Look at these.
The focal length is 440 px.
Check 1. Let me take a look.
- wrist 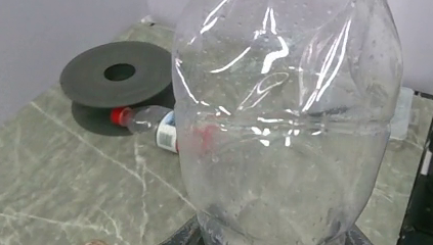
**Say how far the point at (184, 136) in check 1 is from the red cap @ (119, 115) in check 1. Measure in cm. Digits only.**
71.0

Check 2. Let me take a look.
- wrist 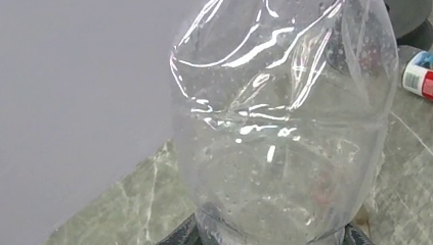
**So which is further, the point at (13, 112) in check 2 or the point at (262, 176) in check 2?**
point at (13, 112) in check 2

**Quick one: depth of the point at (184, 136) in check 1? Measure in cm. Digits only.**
9.8

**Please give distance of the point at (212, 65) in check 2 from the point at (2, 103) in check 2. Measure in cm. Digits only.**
65.4

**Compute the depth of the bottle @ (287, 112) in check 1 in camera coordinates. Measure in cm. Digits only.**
8.6

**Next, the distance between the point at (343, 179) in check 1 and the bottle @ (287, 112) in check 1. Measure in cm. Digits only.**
1.9

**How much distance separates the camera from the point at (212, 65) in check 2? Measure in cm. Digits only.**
9.1

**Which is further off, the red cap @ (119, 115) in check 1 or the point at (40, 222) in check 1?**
red cap @ (119, 115) in check 1

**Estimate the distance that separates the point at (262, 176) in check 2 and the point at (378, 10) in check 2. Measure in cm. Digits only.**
4.3

